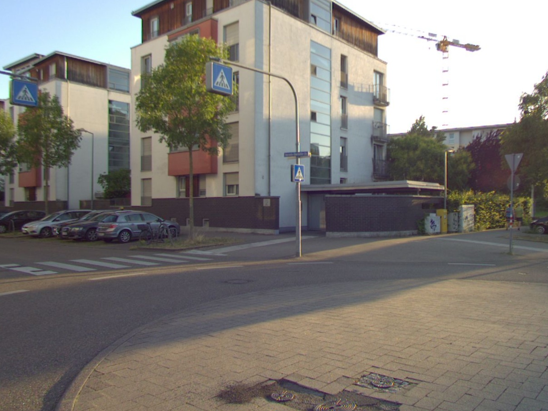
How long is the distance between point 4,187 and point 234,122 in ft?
118

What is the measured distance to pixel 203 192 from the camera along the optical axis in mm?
28123

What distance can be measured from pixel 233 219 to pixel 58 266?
1276cm

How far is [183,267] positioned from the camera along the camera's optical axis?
1355cm

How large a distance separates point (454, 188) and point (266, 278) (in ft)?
79.3

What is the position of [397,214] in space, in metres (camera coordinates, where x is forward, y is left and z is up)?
(21.64, -6.02, -0.41)

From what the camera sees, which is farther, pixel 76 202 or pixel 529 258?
pixel 76 202

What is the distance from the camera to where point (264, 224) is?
949 inches

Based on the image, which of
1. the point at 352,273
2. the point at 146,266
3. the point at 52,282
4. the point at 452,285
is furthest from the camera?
the point at 146,266

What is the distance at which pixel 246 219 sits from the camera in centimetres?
2504

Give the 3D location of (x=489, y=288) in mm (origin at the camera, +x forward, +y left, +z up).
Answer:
(9425, -4617, -1716)

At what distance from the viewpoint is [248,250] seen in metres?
18.2

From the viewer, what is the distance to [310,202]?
90.5 ft

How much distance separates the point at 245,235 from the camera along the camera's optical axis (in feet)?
79.4

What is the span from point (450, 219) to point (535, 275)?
42.7 ft

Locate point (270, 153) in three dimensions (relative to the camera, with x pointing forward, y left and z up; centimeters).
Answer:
(2542, 15, 283)

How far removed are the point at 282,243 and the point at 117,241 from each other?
8047 mm

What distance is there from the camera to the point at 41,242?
82.9 feet

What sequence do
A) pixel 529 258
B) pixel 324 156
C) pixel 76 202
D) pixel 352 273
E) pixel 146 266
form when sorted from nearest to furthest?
1. pixel 352 273
2. pixel 146 266
3. pixel 529 258
4. pixel 324 156
5. pixel 76 202

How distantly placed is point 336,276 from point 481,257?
7.53 meters

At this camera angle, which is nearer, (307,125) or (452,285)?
(452,285)

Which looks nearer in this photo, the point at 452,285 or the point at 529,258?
the point at 452,285

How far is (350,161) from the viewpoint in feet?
103
